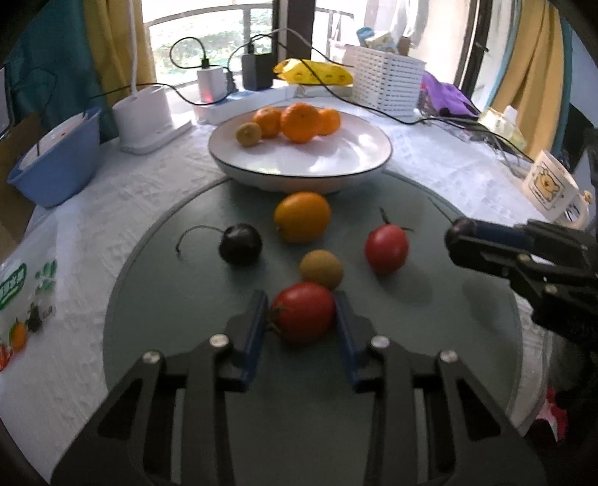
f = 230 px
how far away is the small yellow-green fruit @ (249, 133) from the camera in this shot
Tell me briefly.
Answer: Looks like 8.4 inches.
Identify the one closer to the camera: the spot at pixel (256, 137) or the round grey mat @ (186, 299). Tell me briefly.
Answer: I'd say the round grey mat @ (186, 299).
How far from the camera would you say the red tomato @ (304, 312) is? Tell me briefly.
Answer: The red tomato @ (304, 312) sits about 4.0 inches away.
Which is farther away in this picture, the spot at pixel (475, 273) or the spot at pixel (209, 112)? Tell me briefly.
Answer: The farther one is the spot at pixel (209, 112).
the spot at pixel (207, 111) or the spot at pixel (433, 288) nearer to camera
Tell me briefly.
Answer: That would be the spot at pixel (433, 288).
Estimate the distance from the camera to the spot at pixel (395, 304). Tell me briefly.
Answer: About 5.1 inches.
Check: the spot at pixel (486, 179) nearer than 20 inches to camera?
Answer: yes
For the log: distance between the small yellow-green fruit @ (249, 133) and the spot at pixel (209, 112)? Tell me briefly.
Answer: Just about 4.8 inches.
